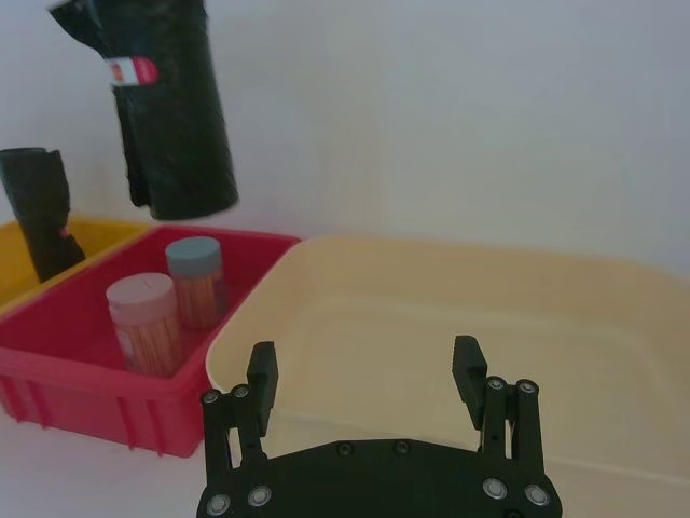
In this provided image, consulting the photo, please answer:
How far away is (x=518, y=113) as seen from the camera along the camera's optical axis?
0.38m

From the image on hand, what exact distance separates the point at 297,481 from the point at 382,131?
35.8cm

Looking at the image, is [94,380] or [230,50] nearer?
[94,380]

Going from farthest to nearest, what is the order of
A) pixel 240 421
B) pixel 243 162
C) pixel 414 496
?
pixel 243 162, pixel 240 421, pixel 414 496

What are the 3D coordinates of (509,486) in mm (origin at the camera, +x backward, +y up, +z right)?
(-100, -54, 39)

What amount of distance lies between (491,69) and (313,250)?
23.6cm

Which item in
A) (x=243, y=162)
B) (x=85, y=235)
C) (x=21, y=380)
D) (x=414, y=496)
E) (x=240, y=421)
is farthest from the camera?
(x=85, y=235)

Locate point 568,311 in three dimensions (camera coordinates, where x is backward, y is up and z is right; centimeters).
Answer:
(-42.5, -5.3, 22.4)

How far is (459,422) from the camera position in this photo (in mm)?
325

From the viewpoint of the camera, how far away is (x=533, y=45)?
0.35 meters

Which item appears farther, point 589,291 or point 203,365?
point 589,291

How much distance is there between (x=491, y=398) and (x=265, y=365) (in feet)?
0.26

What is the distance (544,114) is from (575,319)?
0.20 m

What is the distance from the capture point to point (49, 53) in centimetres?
45.9

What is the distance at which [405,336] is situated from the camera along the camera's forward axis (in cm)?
42.2

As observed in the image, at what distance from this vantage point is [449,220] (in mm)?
431

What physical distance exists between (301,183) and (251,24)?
15.8 cm

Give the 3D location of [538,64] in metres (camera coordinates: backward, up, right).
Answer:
(-0.358, 0.164, 0.164)

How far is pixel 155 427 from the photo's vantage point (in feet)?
0.90

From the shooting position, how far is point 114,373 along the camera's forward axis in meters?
0.27

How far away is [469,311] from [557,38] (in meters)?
0.26

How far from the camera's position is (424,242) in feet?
1.43

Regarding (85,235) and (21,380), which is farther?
(85,235)
